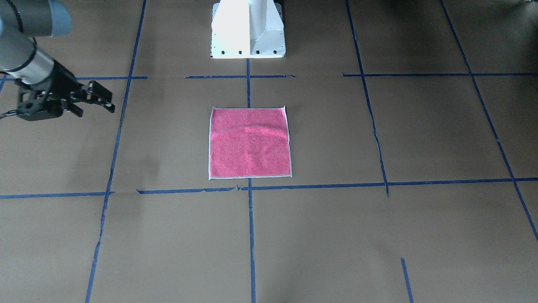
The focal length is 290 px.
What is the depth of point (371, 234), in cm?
79.6
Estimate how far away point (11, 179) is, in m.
0.813
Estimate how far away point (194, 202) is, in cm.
81.1
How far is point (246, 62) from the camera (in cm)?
102.3
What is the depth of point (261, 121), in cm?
92.0
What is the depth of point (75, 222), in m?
0.777
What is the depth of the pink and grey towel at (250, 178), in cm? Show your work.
Edge pixels: (209, 179), (292, 176)
Actual size ≈ 24.3 cm
Size in the image = √((292 - 209)² + (179 - 176)²) = 83 px
Distance from the camera = focal length × actual size / size in the image = 290 × 24.3 / 83 = 84.9 cm
